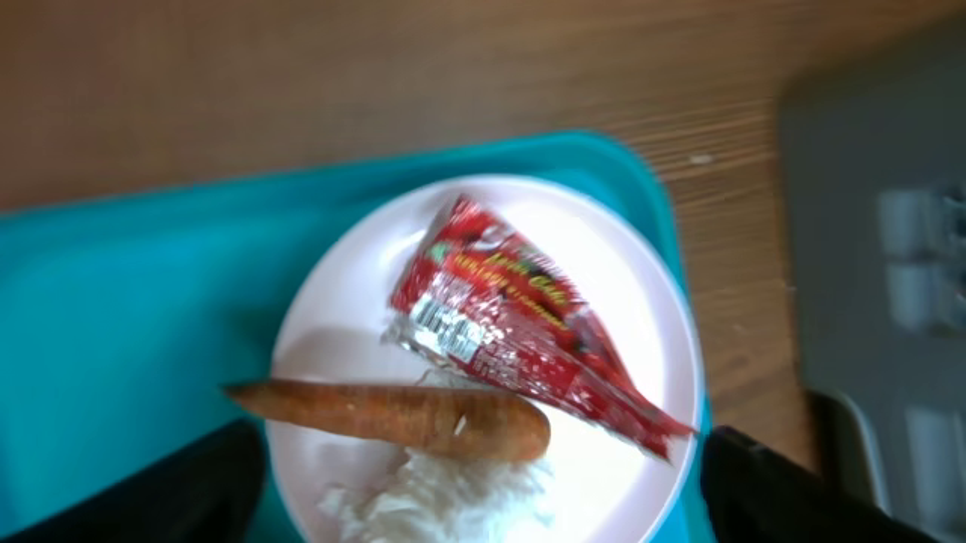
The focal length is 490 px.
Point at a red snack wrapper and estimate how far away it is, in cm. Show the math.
Position in the image: (494, 317)
Edges: (415, 259), (642, 395)
Size in the image = sqrt((642 - 415)**2 + (395 - 259)**2) = 265 px
Real size ~ 11.4 cm
Distance from the camera = focal length * real size / size in the image = 490 * 11.4 / 265 = 21.1 cm
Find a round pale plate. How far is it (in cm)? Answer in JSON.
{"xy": [615, 487], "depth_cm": 23.0}
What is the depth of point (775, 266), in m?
0.26
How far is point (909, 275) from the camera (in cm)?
20.7
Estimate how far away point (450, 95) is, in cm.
23.1
